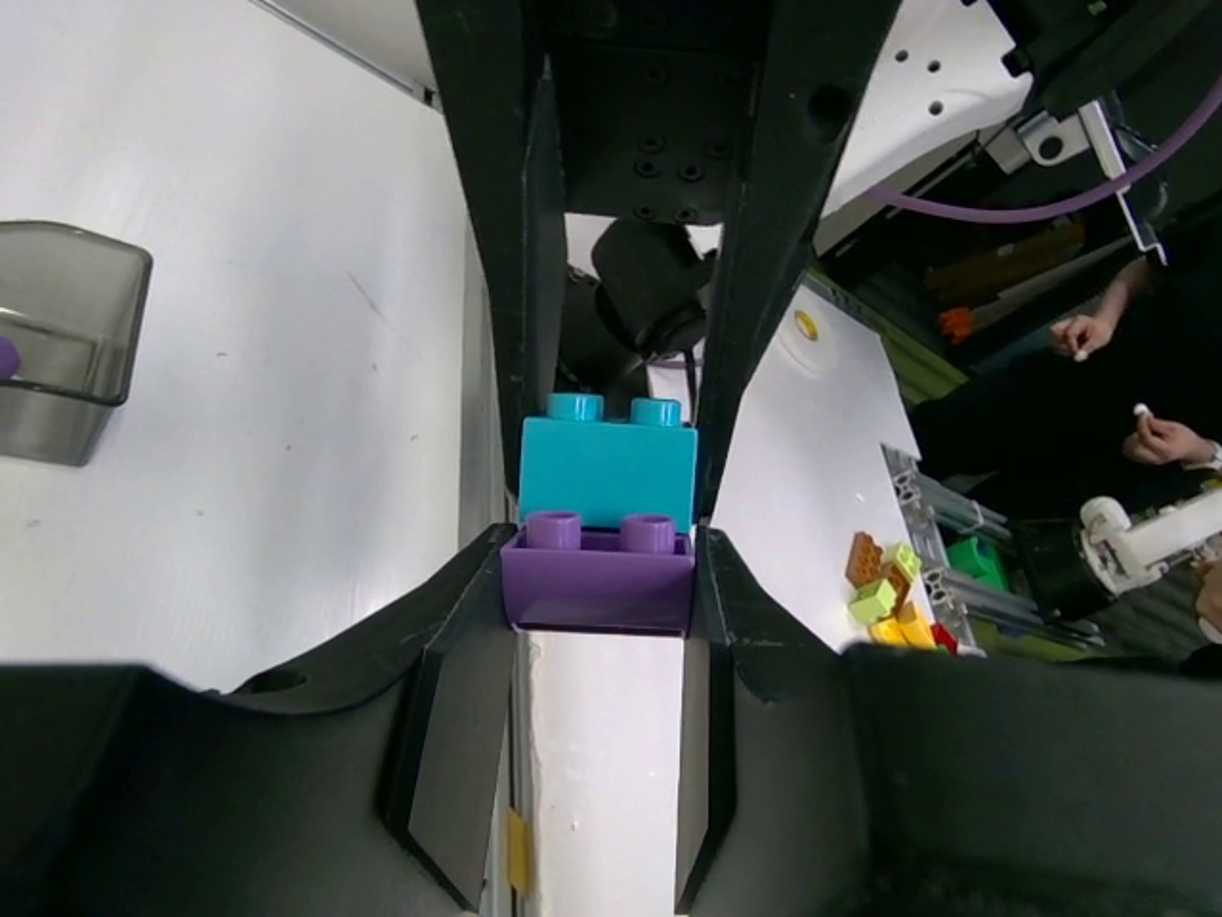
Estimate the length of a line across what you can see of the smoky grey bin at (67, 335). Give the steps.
Actual span ≈ 9.9 cm
Edge pixels: (76, 228), (76, 467)
Span in the image = 467 - 228 = 239 px
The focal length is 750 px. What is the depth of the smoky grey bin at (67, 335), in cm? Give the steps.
Distance = focal length × actual span / span in the image = 750 × 9.9 / 239 = 31.1 cm
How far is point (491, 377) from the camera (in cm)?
51.3
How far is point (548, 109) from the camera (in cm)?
14.3
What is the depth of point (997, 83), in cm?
39.3
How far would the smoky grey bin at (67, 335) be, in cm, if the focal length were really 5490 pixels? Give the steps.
Distance = focal length × actual span / span in the image = 5490 × 9.9 / 239 = 227.4 cm
